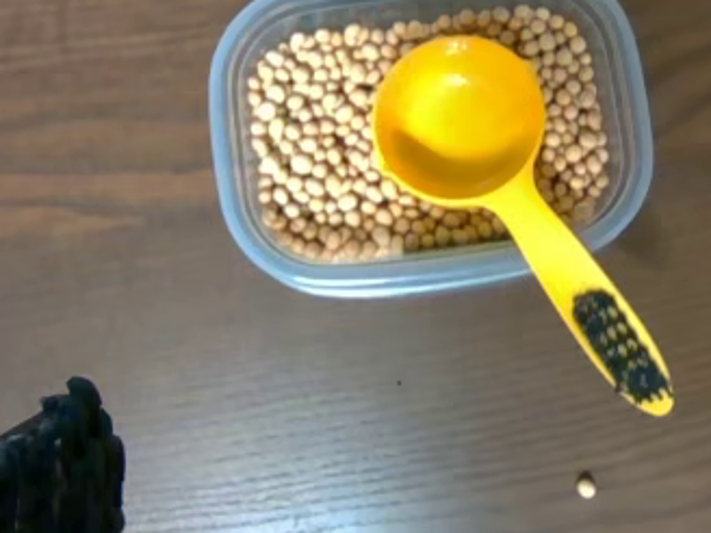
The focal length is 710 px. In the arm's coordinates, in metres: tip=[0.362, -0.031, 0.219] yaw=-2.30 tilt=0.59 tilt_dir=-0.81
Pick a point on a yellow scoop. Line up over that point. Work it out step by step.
Yellow scoop: pixel (460, 102)
Spot straight below the gripper: (419, 338)
Offset right in the image ≈ 0.013 m
Offset up in the image ≈ 0.092 m
Image right, in the arm's axes = (cos(yaw), sin(yaw)) = (cos(-2.30), sin(-2.30)) = (-0.666, -0.746)
Image up, in the arm's axes = (-sin(yaw), cos(yaw)) = (0.746, -0.666)
Move = offset right × image right + offset up × image up = 0.013 × (-0.666, -0.746) + 0.092 × (0.746, -0.666) = (0.060, -0.071) m
Goal = tip + move = (0.362, -0.031) + (0.060, -0.071) = (0.422, -0.102) m
Length of the move = √(0.060² + (-0.071)²) = 0.093 m
Already lined up (within 0.02 m)? 0.093 ≥ 0.02, so no
